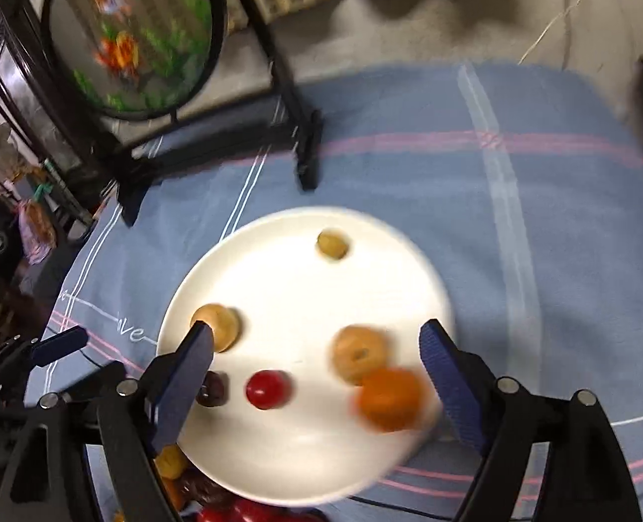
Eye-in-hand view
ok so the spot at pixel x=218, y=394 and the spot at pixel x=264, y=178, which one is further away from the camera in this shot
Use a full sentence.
Given the spot at pixel x=218, y=394 and the spot at pixel x=264, y=178, the farther one from the lens is the spot at pixel x=264, y=178.
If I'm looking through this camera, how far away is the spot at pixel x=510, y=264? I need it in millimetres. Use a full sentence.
From the lens, the spot at pixel x=510, y=264 is about 217 mm away.
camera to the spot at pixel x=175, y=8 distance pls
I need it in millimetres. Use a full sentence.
The camera is separated from the spot at pixel x=175, y=8 by 217 mm.
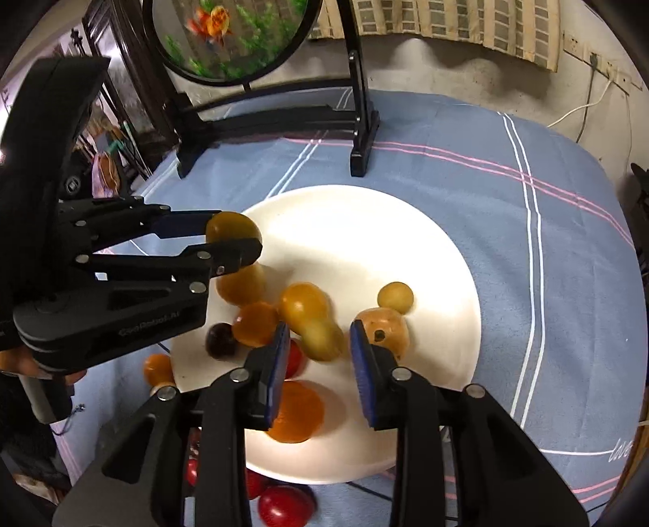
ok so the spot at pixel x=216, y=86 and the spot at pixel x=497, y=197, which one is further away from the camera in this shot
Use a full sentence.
Given the spot at pixel x=216, y=86 and the spot at pixel x=497, y=197, the farther one from the lens is the spot at pixel x=216, y=86.
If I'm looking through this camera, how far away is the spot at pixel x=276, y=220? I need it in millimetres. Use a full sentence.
From the lens, the spot at pixel x=276, y=220 is about 250 mm away.
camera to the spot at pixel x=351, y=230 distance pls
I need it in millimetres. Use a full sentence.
The camera is separated from the spot at pixel x=351, y=230 by 232 mm.
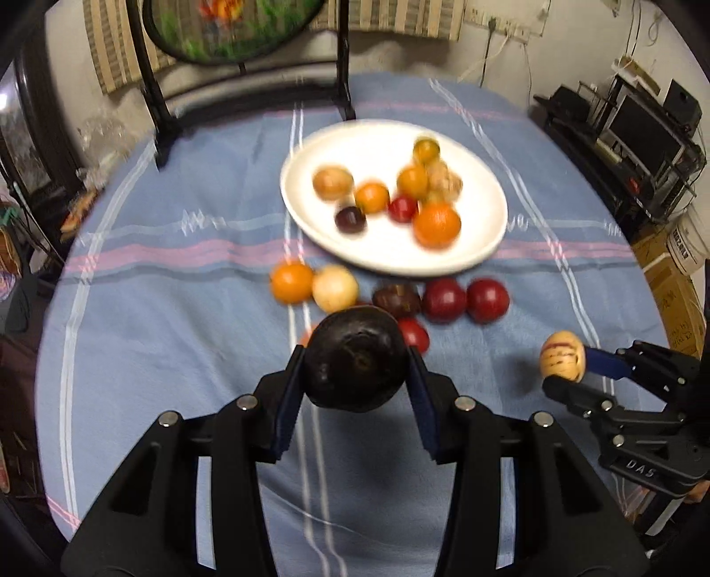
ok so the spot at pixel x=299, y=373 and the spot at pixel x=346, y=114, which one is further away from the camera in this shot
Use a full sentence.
Given the spot at pixel x=299, y=373 and the spot at pixel x=346, y=114, the farther one from the lens is the spot at pixel x=346, y=114.
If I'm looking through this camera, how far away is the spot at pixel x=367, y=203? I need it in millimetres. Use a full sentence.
From the lens, the spot at pixel x=367, y=203 is about 261 mm away.
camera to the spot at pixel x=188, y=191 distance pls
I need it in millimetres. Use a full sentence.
The camera is separated from the spot at pixel x=188, y=191 by 308 mm.
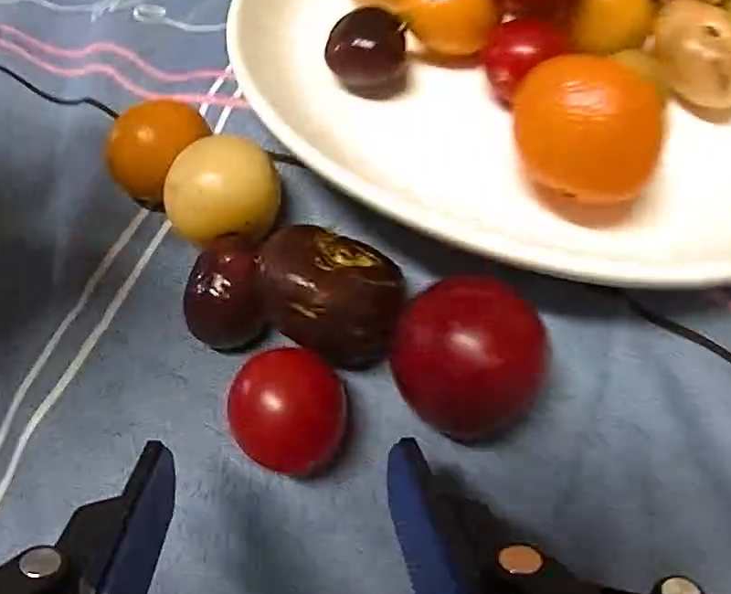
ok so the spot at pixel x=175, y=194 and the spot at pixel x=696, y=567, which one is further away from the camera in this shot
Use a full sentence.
Given the spot at pixel x=175, y=194 and the spot at pixel x=696, y=567, the farther one from the lens is the spot at pixel x=175, y=194.
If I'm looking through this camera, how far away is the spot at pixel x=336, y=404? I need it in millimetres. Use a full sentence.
From the lens, the spot at pixel x=336, y=404 is about 133 mm away.
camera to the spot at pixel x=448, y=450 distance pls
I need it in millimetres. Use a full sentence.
The camera is separated from the spot at pixel x=448, y=450 by 141 mm.
